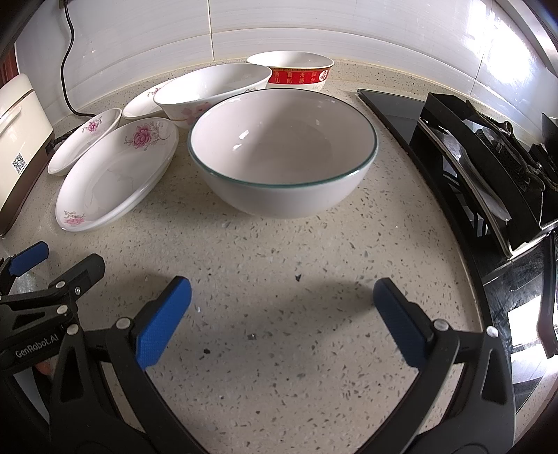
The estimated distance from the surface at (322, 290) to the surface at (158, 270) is 11 centimetres.
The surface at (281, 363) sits 10 centimetres from the camera.
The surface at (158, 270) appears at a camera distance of 12 centimetres.
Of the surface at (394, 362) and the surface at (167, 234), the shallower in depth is the surface at (394, 362).
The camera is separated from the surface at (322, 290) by 12 centimetres.
